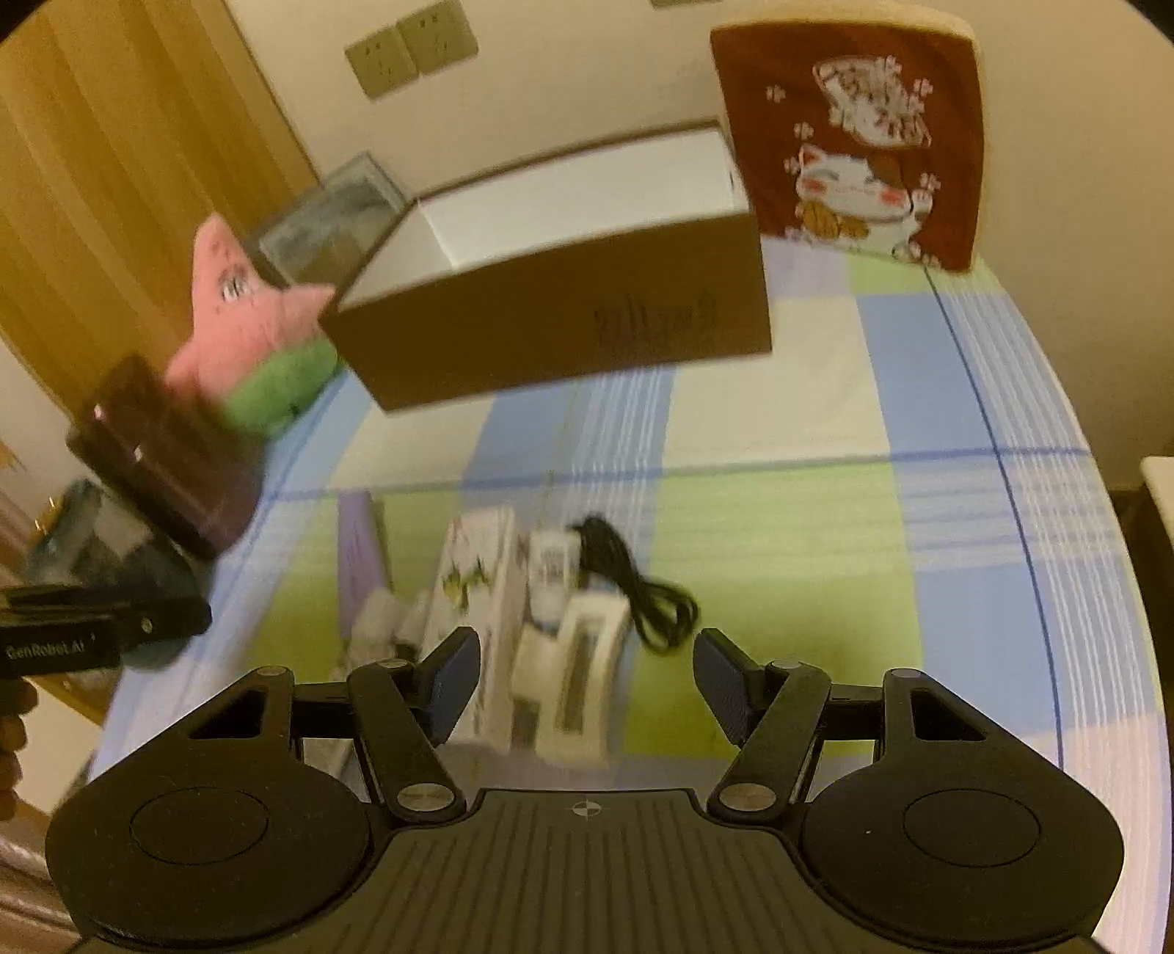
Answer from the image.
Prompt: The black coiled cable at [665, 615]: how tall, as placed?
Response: approximately 1.8cm

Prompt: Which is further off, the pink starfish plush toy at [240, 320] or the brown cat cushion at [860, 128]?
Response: the pink starfish plush toy

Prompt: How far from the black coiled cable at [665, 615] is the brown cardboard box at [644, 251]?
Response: approximately 22.4cm

